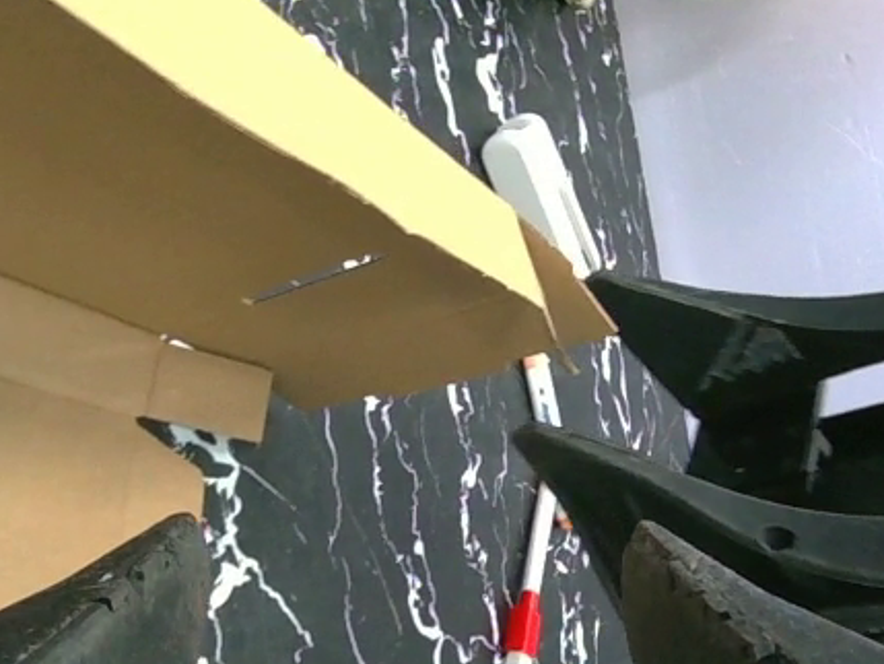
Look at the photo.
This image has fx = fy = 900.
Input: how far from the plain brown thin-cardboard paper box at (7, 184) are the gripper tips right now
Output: 0.121 meters
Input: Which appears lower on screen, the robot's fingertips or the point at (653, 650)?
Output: the point at (653, 650)
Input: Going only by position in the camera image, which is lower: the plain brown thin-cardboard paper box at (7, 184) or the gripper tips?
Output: the gripper tips
